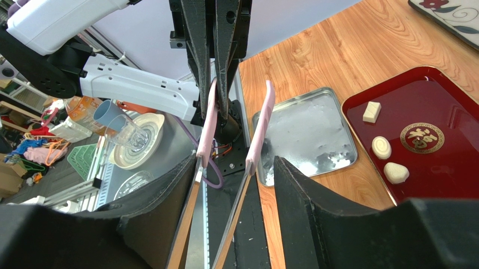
Question: Suppose a sheet of paper hides the photo's left half. Would most of the round gold emblem be hidden?
A. yes
B. no
Answer: B. no

Question: Judged from the camera's view, is the sentence 'the round gold emblem is not on the gripper's right' true or false?
A. false
B. true
Answer: A. false

